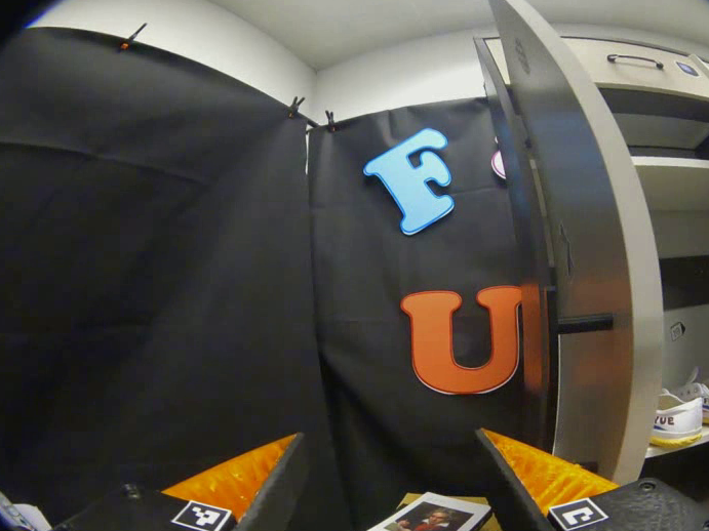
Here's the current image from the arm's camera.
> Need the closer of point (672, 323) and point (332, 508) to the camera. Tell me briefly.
Looks like point (672, 323).
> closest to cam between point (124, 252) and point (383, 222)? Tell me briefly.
It looks like point (124, 252) is nearer.
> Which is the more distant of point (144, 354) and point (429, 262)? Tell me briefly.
The farther one is point (429, 262).
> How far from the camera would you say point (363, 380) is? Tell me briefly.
33.4 inches or so.
